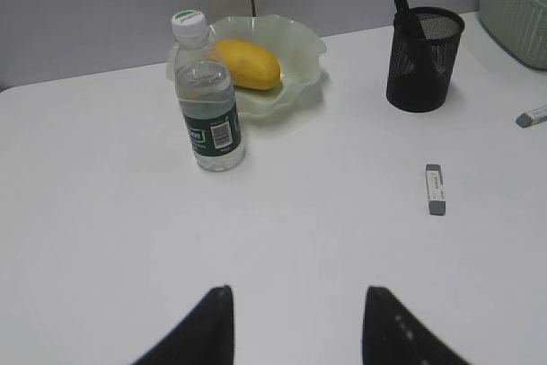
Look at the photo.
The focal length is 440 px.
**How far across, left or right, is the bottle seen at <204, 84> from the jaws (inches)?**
left by 3.3 inches

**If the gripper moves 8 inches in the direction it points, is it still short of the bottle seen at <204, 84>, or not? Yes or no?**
yes

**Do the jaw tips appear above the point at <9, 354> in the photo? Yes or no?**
yes

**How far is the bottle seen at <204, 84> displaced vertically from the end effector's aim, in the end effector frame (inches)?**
up by 0.9 inches

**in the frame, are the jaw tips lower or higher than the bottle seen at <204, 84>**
lower

